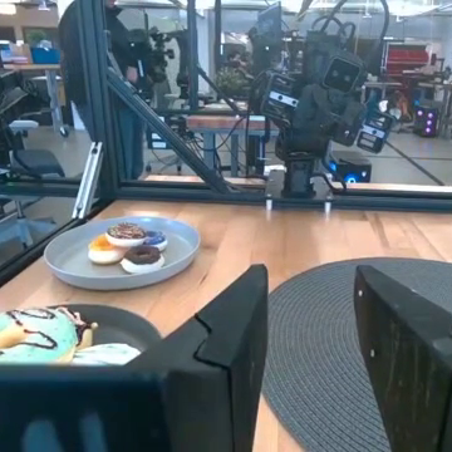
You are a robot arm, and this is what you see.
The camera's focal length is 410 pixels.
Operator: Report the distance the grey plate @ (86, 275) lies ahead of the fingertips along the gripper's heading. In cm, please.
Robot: Approx. 33.8 cm
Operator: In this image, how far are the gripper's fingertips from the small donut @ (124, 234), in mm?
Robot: Approx. 448 mm
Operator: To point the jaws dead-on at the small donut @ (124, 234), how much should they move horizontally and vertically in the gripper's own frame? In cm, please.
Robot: Left by 19.1 cm; down by 13.5 cm
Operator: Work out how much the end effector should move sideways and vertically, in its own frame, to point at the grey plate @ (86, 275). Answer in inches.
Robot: Left by 9.0 in; down by 6.7 in
